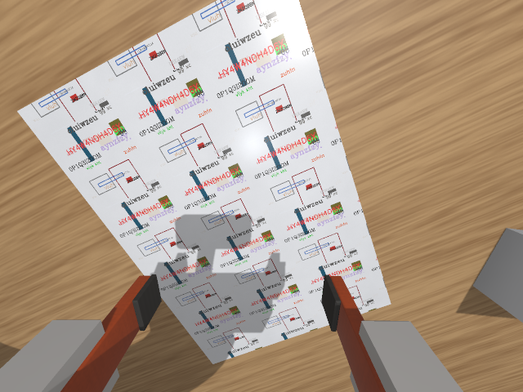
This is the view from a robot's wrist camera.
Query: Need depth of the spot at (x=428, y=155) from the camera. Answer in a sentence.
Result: The spot at (x=428, y=155) has a depth from the camera of 167mm.
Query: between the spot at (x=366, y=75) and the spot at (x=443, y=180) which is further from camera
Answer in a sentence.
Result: Between the spot at (x=366, y=75) and the spot at (x=443, y=180), the one lying at greater depth is the spot at (x=443, y=180).
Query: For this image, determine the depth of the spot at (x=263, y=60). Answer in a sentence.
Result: From where the picture was taken, the spot at (x=263, y=60) is about 143mm away.
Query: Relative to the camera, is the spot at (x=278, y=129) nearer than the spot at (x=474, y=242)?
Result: yes
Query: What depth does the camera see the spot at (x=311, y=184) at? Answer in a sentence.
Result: The estimated depth of the spot at (x=311, y=184) from the camera is 172mm.
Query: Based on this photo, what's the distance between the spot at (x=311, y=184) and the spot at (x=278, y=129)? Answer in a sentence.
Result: The distance of the spot at (x=311, y=184) from the spot at (x=278, y=129) is about 52mm.
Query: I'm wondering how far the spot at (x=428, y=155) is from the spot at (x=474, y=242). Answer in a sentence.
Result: A straight line from the spot at (x=474, y=242) to the spot at (x=428, y=155) would be 104mm long.
